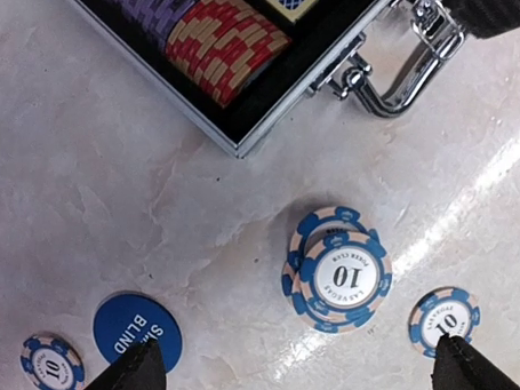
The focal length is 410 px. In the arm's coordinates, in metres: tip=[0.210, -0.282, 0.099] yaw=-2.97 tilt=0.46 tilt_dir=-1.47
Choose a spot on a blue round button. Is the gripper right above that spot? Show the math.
Blue round button: at (129, 319)
Where the gripper would land: (290, 281)
Error right in the image ≈ -0.082 m
Error up in the image ≈ -0.026 m
Image right, in the arm's axes = (cos(yaw), sin(yaw)) = (cos(-2.97), sin(-2.97)) = (-0.985, -0.171)
Image up, in the arm's axes = (-sin(yaw), cos(yaw)) = (0.171, -0.985)
Move = error right × image right + error up × image up = -0.082 × (-0.985, -0.171) + (-0.026) × (0.171, -0.985) = (0.076, 0.040) m
Goal = tip + move = (0.210, -0.282) + (0.076, 0.040) = (0.286, -0.242) m
Length of the move = √(0.076² + 0.040²) = 0.086 m
Lined up (within 0.02 m)? 0.086 ≥ 0.02, so no
